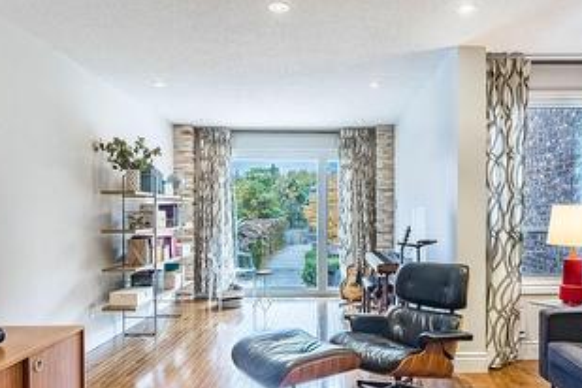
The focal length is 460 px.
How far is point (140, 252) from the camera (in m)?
4.594
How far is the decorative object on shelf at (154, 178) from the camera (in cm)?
457.8
